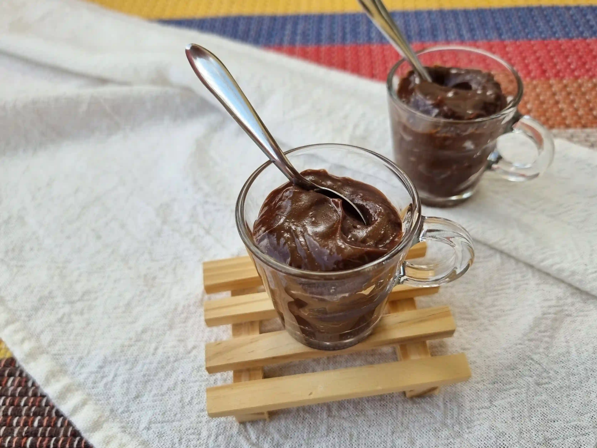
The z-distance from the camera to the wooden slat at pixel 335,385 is 9.5 inches.
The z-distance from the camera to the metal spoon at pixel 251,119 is 9.2 inches.
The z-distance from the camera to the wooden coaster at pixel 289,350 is 9.9 inches.
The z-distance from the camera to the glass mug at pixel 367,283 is 8.9 inches.
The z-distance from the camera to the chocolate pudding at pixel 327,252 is 8.7 inches.
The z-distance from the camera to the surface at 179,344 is 10.6 inches.
